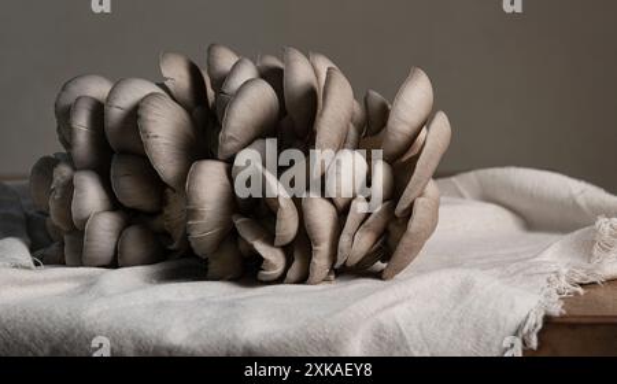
Question: Depth estimate for the mushroom cap at [427, 162], please. [cm]
Answer: Approx. 67.2 cm

Question: Depth estimate for point [455, 221], please. [cm]
Answer: Approx. 84.1 cm

Question: Depth estimate for the oyster mushroom cluster at [195, 172], please. [cm]
Answer: Approx. 66.7 cm

Question: Depth estimate for point [80, 244], please. [cm]
Answer: Approx. 71.4 cm

Question: Depth estimate for point [226, 213], please. [cm]
Answer: Approx. 67.4 cm

